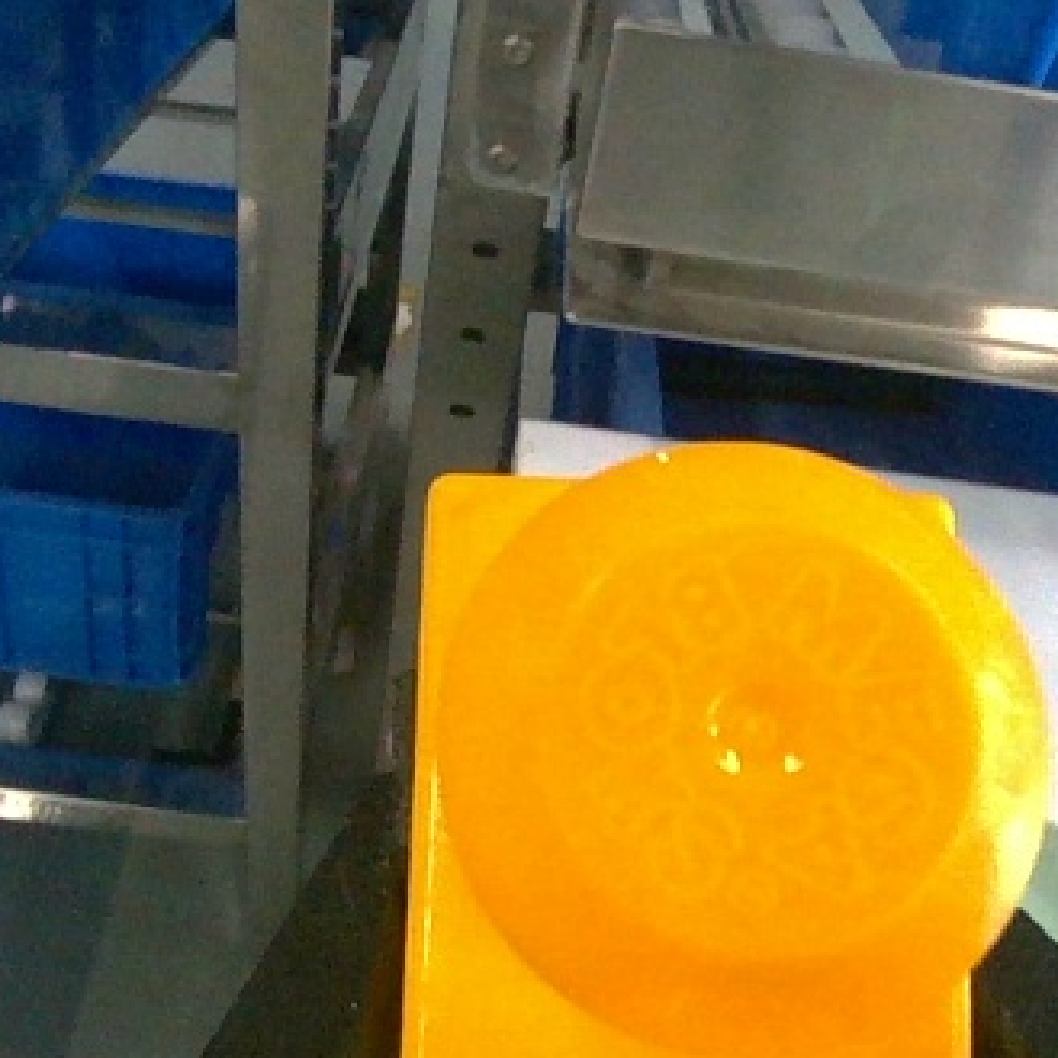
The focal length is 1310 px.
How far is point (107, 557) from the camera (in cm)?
89.9
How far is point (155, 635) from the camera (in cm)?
94.0
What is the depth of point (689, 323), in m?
0.450
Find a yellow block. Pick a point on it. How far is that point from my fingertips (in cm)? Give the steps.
Where the fingertips would meet: pixel (617, 825), depth ≈ 10.0 cm
Yellow block: pixel (728, 792), depth ≈ 6.4 cm
Ahead = object depth - fingertip depth = 6.4 - 10.0 = -3.6 cm
Right of the fingertips ≈ 0.2 cm
Down from the fingertips ≈ -1.0 cm
Distance = √(ahead² + right² + down²) = √((-3.6)² + 0.2² + (-1.0)²) = 3.7 cm
